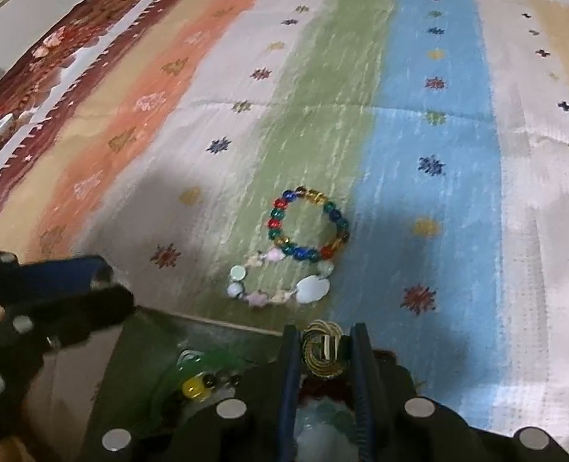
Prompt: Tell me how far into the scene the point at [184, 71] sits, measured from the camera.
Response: 17.2 in.

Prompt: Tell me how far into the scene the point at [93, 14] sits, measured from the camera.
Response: 26.5 in.

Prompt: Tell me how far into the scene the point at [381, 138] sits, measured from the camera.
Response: 12.2 in.

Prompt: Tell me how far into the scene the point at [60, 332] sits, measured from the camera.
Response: 4.4 in.

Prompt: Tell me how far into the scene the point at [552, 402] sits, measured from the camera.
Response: 6.5 in.

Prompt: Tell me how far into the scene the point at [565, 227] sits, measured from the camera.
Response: 9.0 in.

